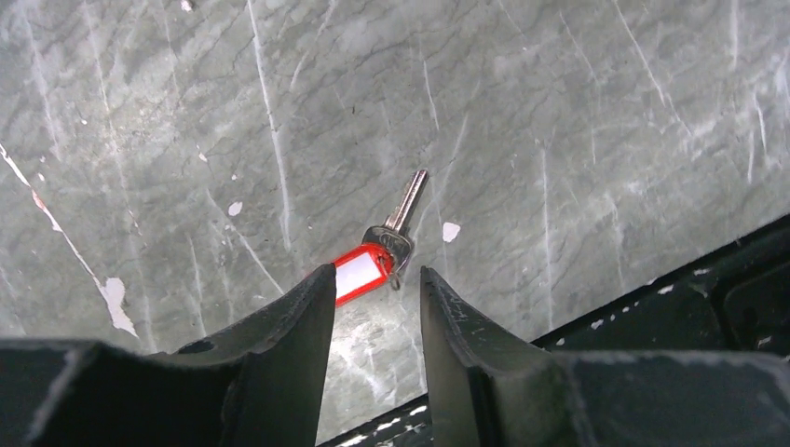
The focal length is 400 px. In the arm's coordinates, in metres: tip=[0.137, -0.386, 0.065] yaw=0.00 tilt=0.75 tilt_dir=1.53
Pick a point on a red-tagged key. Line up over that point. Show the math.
Red-tagged key: pixel (369, 265)
Spot straight below the gripper: (378, 247)
Gap right in the image: about -0.004 m
Gap up in the image: about -0.009 m
Image right, in the arm's axes = (cos(yaw), sin(yaw)) = (cos(0.00), sin(0.00)) = (1.000, 0.000)
Image up, in the arm's axes = (-sin(yaw), cos(yaw)) = (0.000, 1.000)
Move = gap right * image right + gap up * image up = -0.004 * (1.000, 0.000) + (-0.009) * (0.000, 1.000) = (-0.004, -0.009) m
New position = tip + move = (0.137, -0.386) + (-0.004, -0.009) = (0.133, -0.395) m
Distance to move = sqrt((-0.004)^2 + (-0.009)^2) = 0.010 m
Lined up before the move (within 0.02 m)? 0.010 < 0.02, so yes
